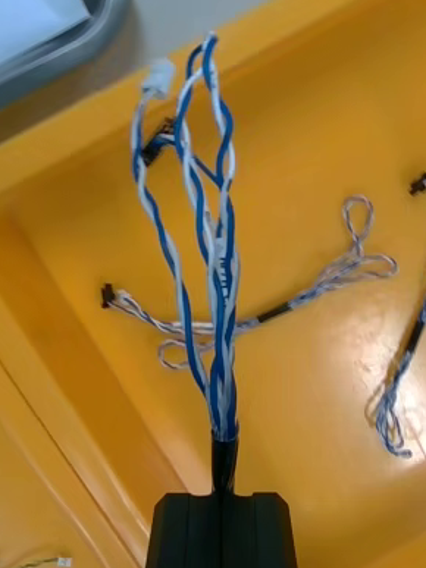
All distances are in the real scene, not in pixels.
distance between the point at <138, 402> and the point at <234, 169>	14 cm.
the point at <345, 392> depth value	34 cm.
lens-to-point at <144, 284> distance	31 cm.
the point at <138, 402> depth value	33 cm.
straight-line distance the point at <285, 212> to the point at <345, 392>	11 cm.
3D dist the point at <125, 156> to the point at <272, 470>	20 cm.
the point at <125, 156> observed depth	30 cm.
